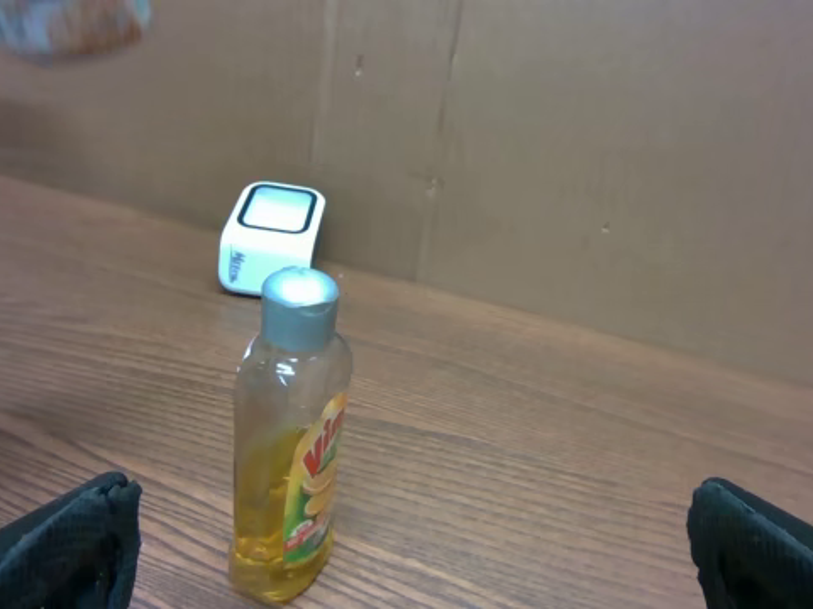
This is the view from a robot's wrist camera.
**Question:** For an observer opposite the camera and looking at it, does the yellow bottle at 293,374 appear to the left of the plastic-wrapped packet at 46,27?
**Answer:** Yes.

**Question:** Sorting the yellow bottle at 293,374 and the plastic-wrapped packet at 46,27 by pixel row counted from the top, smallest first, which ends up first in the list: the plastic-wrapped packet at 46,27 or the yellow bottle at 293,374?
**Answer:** The plastic-wrapped packet.

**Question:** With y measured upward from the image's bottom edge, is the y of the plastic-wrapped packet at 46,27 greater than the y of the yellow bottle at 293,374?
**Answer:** Yes.

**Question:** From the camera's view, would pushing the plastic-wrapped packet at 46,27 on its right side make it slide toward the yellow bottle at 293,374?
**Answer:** No.

